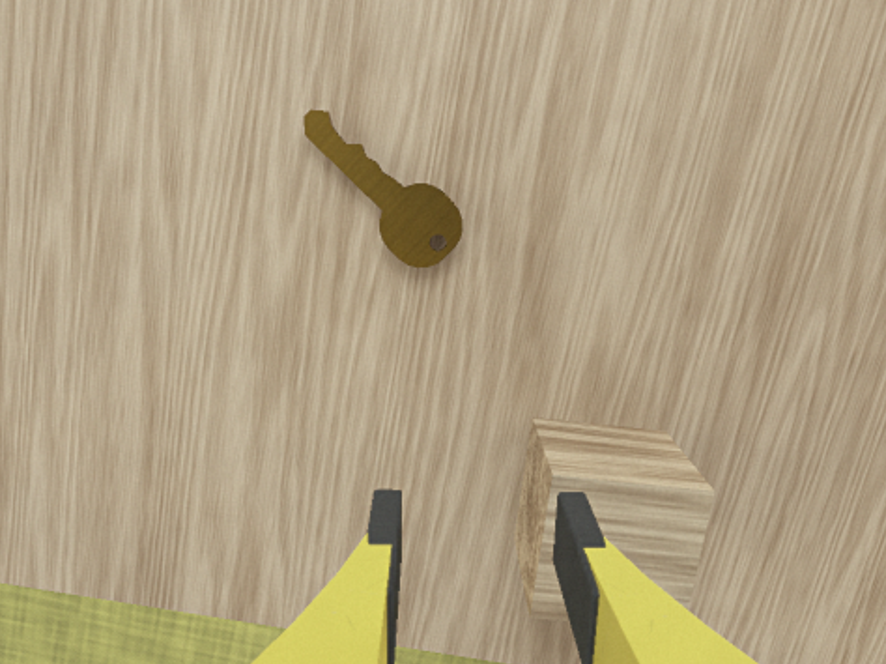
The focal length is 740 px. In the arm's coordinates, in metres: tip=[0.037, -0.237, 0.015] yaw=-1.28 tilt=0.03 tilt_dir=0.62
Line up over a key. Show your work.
Key: pixel (395, 201)
Spot straight below the gripper: (467, 419)
Error right in the picture ≈ -0.018 m
Error up in the picture ≈ 0.054 m
Picture right, in the arm's axes = (cos(yaw), sin(yaw)) = (cos(-1.28), sin(-1.28)) = (0.287, -0.958)
Picture up, in the arm's axes = (-sin(yaw), cos(yaw)) = (0.958, 0.287)
Move = error right × picture right + error up × picture up = -0.018 × (0.287, -0.958) + 0.054 × (0.958, 0.287) = (0.047, 0.033) m
New position = tip + move = (0.037, -0.237) + (0.047, 0.033) = (0.084, -0.204) m
Length of the move = √(0.047² + 0.033²) = 0.057 m
Lined up to begin with (within 0.02 m)? 0.057 ≥ 0.02, so no
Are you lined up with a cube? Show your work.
Cube: pixel (625, 500)
Spot straight below the gripper: (467, 419)
Error right in the picture ≈ 0.033 m
Error up in the picture ≈ -0.005 m
Picture right, in the arm's axes = (cos(yaw), sin(yaw)) = (cos(-1.28), sin(-1.28)) = (0.287, -0.958)
Picture up, in the arm's axes = (-sin(yaw), cos(yaw)) = (0.958, 0.287)
Move = error right × picture right + error up × picture up = 0.033 × (0.287, -0.958) + (-0.005) × (0.958, 0.287) = (0.005, -0.033) m
New position = tip + move = (0.037, -0.237) + (0.005, -0.033) = (0.042, -0.270) m
Length of the move = √(0.005² + (-0.033)²) = 0.033 m
Lined up (within 0.02 m)? 0.033 ≥ 0.02, so no
